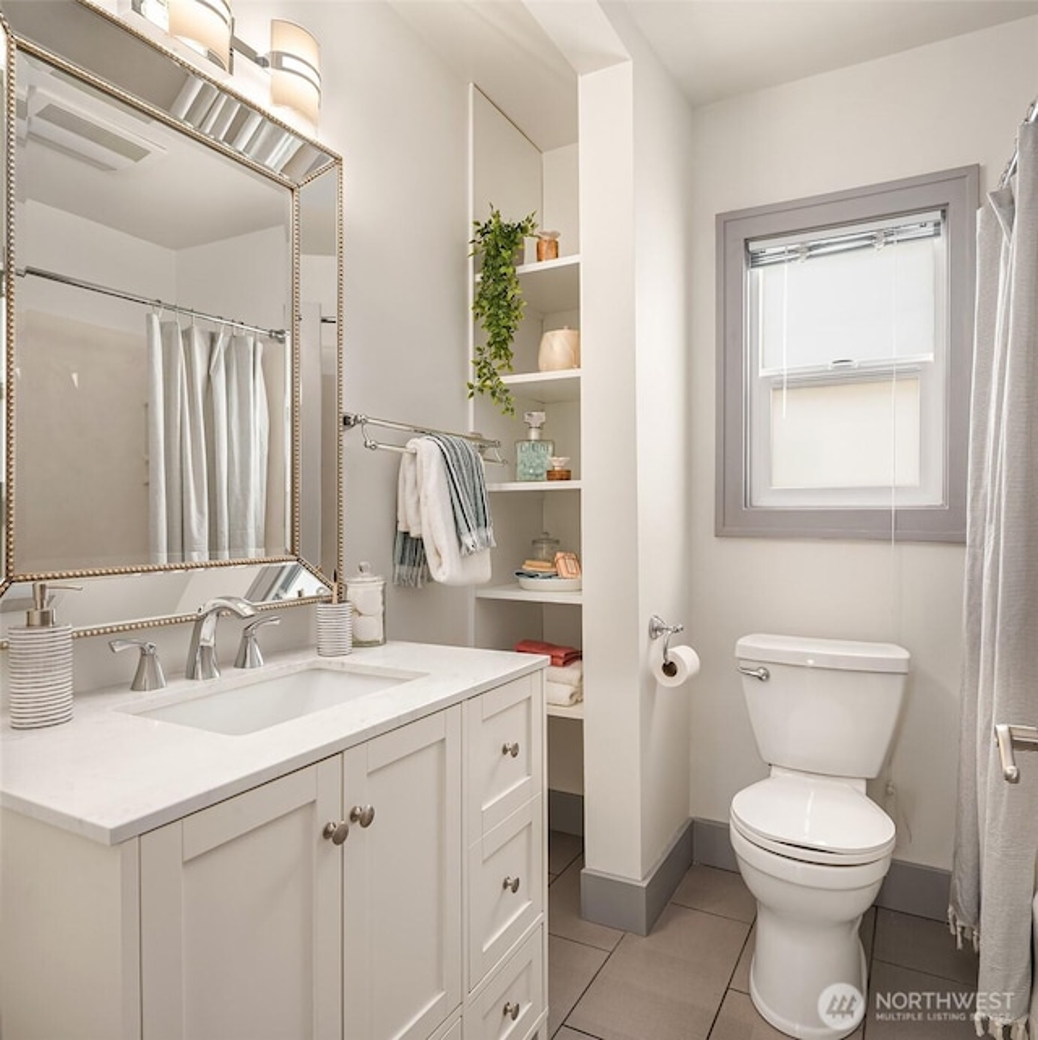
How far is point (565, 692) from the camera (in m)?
2.234
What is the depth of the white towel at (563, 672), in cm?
225.2
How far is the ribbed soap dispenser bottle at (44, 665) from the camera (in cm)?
106.0
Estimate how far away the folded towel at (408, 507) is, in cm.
200.2
